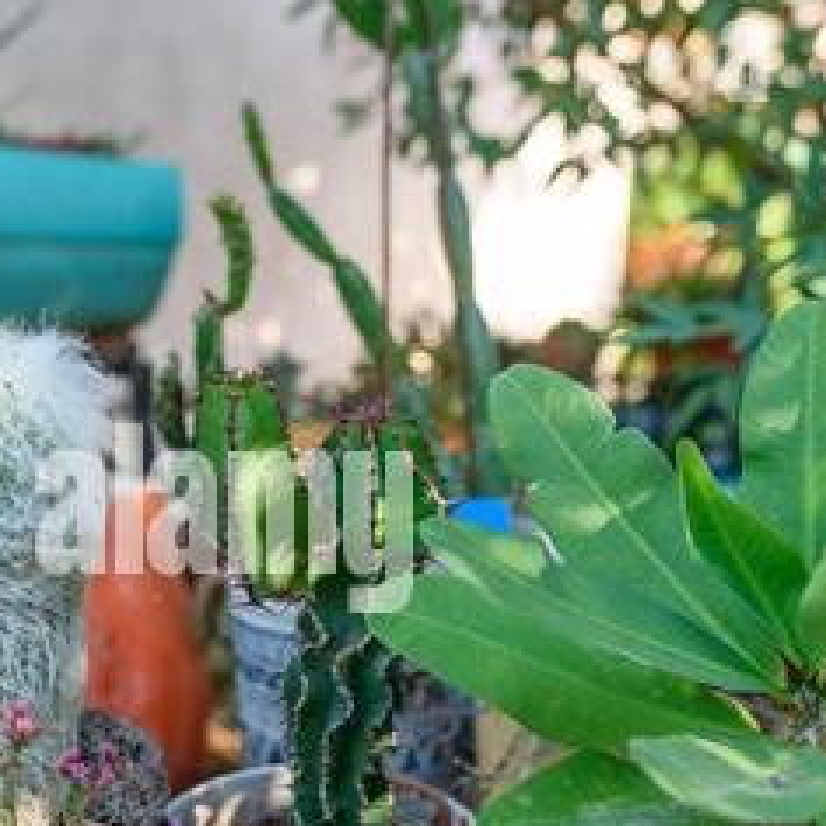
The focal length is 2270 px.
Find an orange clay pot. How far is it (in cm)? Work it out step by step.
Pixel: (148, 649)
Edges: (117, 495), (180, 789)
Size in pixels = sqrt((180 - 117)^2 + (789 - 495)^2) = 301 px
Real size: about 17.7 cm
Distance from the camera = focal length * real size / size in pixels = 2270 * 17.7 / 301 = 133.5 cm
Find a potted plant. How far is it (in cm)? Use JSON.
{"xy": [316, 708], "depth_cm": 89.2}
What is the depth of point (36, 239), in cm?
163.4
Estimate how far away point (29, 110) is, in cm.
195.8
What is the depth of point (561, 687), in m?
0.805
